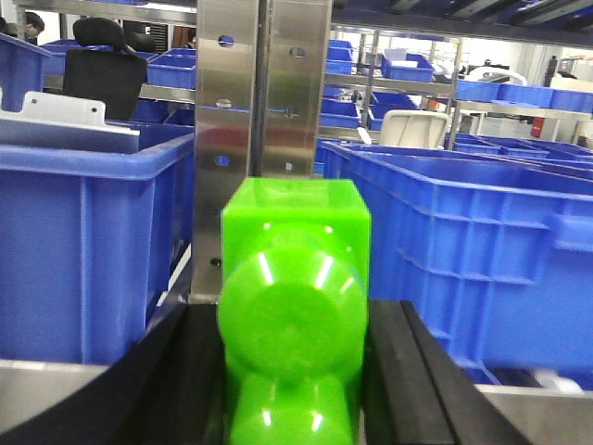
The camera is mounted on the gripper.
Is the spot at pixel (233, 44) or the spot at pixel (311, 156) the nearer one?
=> the spot at pixel (233, 44)
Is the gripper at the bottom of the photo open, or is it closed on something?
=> Closed on the green object
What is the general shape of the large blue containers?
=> Rectangular, box-like
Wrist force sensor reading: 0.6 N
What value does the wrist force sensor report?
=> The wrist force sensor reports 0.6 N.
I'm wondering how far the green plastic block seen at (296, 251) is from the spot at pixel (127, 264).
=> around 10.4 inches
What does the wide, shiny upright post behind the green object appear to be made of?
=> Metal
